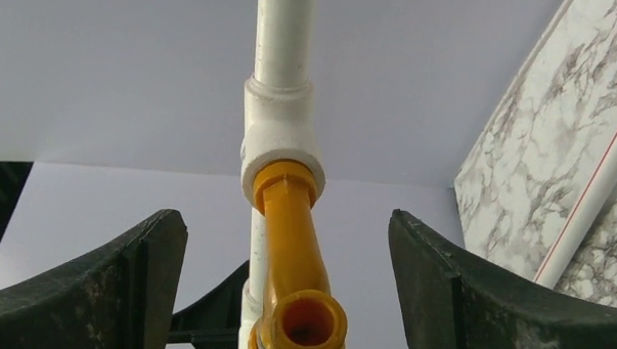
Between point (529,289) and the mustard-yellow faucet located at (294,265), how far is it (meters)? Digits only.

0.076

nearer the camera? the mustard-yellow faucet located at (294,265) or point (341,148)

mustard-yellow faucet located at (294,265)

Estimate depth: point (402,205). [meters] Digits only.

0.984

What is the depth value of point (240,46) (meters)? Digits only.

0.689

